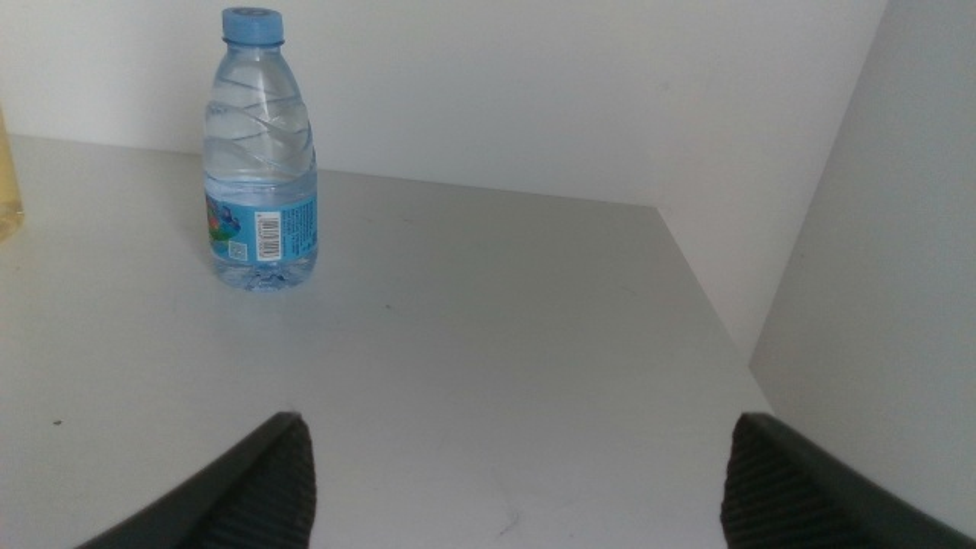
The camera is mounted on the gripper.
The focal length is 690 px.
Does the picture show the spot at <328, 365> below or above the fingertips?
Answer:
The spot at <328, 365> appears above the fingertips in the picture.
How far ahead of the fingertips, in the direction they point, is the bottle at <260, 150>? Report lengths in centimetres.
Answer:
Close to 30.1 centimetres.
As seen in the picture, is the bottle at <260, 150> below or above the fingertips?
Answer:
The bottle at <260, 150> appears above the fingertips in the picture.
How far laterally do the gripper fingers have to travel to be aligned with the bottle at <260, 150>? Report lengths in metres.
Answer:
Probably 0.140 metres left.
